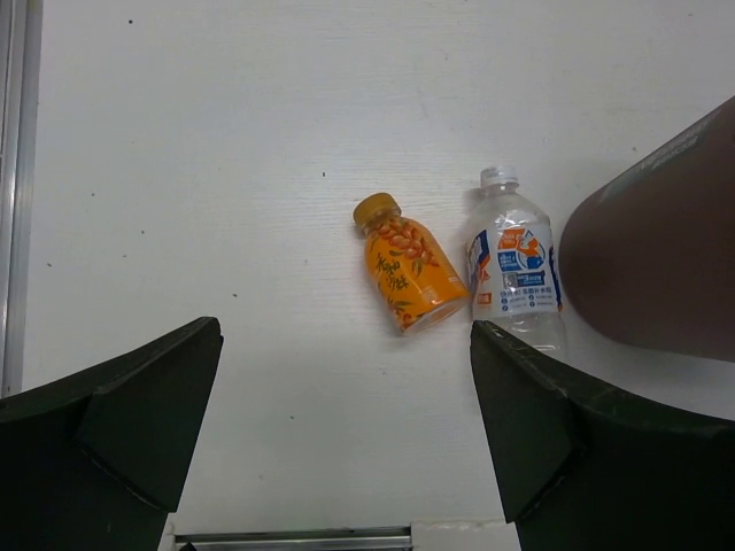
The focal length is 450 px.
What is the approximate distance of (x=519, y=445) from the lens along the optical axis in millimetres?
104

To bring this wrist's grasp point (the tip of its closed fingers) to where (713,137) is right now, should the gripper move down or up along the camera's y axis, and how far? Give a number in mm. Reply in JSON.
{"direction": "up", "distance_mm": 91}

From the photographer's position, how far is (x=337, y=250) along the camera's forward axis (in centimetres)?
41.5

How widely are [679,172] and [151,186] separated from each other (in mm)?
410

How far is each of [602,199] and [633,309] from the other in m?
0.092

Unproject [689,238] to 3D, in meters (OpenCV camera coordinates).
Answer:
(0.179, -0.023, 0.241)

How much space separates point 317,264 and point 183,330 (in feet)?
0.937

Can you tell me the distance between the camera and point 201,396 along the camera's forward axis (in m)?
0.134

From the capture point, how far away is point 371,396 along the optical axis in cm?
40.3

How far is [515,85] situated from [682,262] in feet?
0.859

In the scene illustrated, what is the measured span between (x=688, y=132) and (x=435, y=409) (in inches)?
10.91

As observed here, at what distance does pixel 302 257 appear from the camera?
41.4 cm

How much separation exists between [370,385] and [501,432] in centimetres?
29.2

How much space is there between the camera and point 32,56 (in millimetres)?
429

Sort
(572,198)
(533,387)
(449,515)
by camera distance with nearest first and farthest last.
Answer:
(533,387), (449,515), (572,198)

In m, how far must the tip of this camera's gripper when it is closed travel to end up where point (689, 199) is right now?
0.211

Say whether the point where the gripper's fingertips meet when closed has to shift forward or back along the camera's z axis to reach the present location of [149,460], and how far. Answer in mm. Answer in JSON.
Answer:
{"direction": "back", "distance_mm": 48}

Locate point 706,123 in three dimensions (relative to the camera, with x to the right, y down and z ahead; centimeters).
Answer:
(19.4, -8.7, 24.8)

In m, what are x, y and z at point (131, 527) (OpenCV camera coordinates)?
(-0.048, 0.052, 0.094)

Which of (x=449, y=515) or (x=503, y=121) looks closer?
(x=449, y=515)

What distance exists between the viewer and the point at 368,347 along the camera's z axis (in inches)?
16.02

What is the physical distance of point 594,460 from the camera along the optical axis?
0.071m

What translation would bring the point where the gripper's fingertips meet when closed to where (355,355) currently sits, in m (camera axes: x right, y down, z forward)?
(0.002, 0.051, 0.256)

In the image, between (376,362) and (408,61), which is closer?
(376,362)

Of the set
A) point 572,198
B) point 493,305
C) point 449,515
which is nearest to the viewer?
point 493,305

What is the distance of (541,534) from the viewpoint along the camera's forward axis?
0.092 m

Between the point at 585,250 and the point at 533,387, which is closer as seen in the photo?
the point at 533,387
